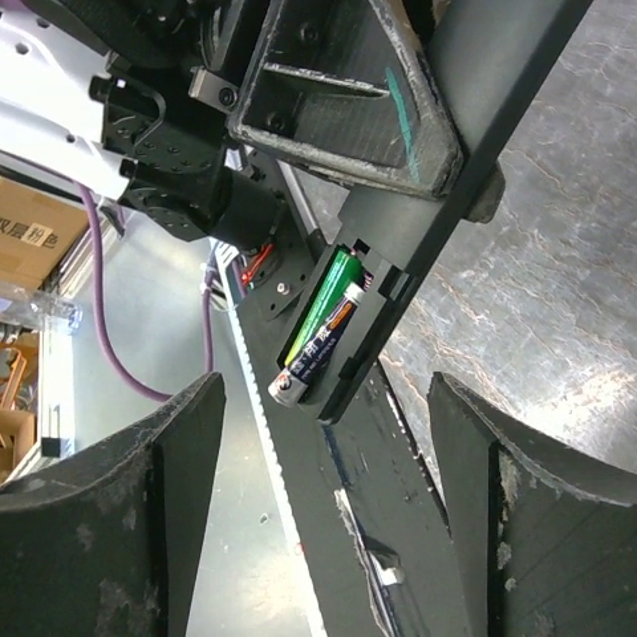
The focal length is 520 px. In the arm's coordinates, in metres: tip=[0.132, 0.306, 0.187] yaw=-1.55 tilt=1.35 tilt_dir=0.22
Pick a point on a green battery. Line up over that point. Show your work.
Green battery: pixel (344, 271)
Where the gripper would land: (336, 386)
Gap right in the image ≈ 0.009 m
Gap up in the image ≈ 0.033 m
Image right, in the arm's axes = (cos(yaw), sin(yaw)) = (cos(-1.55), sin(-1.55)) = (0.021, -1.000)
Image up, in the arm's axes = (-sin(yaw), cos(yaw)) = (1.000, 0.021)
Move = gap right × image right + gap up × image up = 0.009 × (0.021, -1.000) + 0.033 × (1.000, 0.021) = (0.033, -0.008) m
Goal = tip + move = (0.132, 0.306) + (0.033, -0.008) = (0.165, 0.298) m
Distance to move = √(0.033² + (-0.008)²) = 0.034 m
Lined up before moving (within 0.02 m)? 0.034 ≥ 0.02, so no
